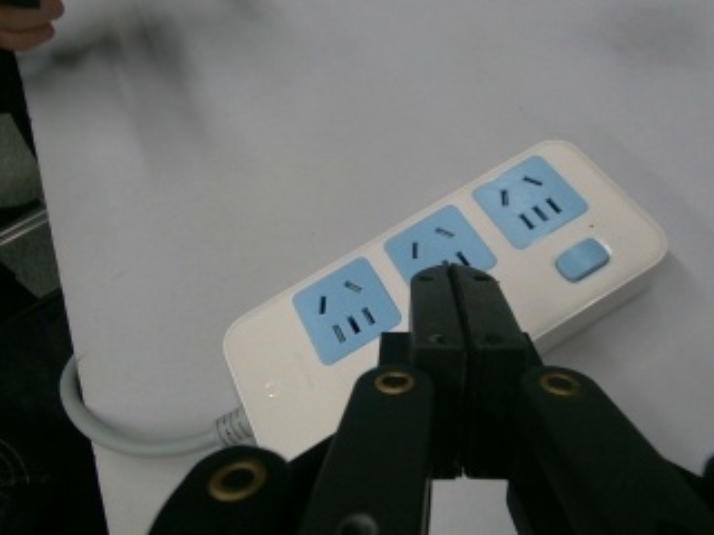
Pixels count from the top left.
Question: So how far away from us is the point at (331, 417) in this picture? A rough figure will do.
Answer: about 17 cm

Question: Give me the depth of the point at (52, 101). A rough figure will do.
Answer: about 36 cm

Question: How far is the point at (331, 417) located from the point at (554, 210)? A rough figure will do.
Answer: about 11 cm

Question: how far away is the point at (554, 210) from the camera in this shot
A rough figure will do.
Answer: about 18 cm

Question: From the camera's point of view, which is nearer: the point at (315, 302) or the point at (123, 415)?
Answer: the point at (315, 302)

